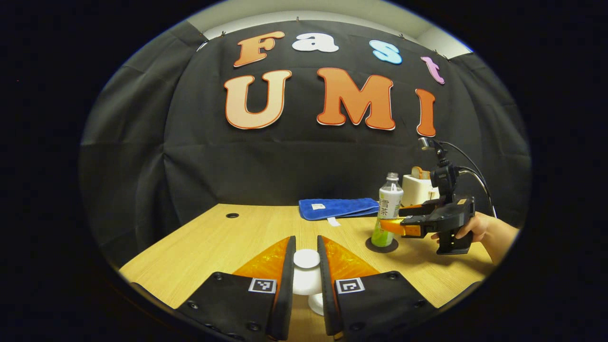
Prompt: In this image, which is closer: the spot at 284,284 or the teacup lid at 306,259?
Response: the spot at 284,284

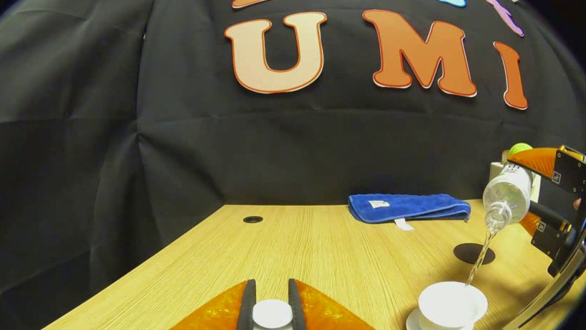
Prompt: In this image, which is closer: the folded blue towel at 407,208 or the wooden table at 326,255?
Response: the wooden table

